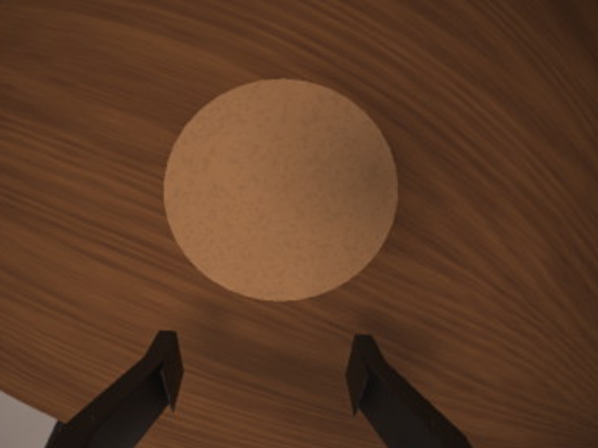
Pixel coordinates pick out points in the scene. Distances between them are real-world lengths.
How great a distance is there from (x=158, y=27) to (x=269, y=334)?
0.158 m

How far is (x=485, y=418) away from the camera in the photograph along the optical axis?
23.2 centimetres

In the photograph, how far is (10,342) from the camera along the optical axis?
0.542 feet

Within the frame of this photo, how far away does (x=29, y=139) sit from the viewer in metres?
0.123

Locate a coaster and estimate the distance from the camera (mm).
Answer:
(280,189), 142 mm

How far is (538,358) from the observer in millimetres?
208

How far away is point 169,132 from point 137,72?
1.18 inches

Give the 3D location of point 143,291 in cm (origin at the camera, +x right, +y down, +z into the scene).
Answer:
(-7.9, 3.3, 15.9)

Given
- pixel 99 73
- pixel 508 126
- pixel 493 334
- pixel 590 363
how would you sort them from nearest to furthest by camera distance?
pixel 99 73 → pixel 508 126 → pixel 493 334 → pixel 590 363

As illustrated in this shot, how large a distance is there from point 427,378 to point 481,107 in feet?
0.551

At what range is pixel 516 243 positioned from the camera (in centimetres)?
16.7

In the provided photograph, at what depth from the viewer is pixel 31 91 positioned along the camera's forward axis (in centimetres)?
11.5

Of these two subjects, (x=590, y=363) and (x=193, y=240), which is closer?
(x=193, y=240)

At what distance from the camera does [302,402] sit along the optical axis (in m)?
0.200

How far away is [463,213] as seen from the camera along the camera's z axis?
15.8 centimetres

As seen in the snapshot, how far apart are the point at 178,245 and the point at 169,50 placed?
88mm

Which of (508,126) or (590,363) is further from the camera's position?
(590,363)

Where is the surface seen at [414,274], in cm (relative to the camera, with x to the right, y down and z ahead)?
(6.0, 2.4, 16.8)
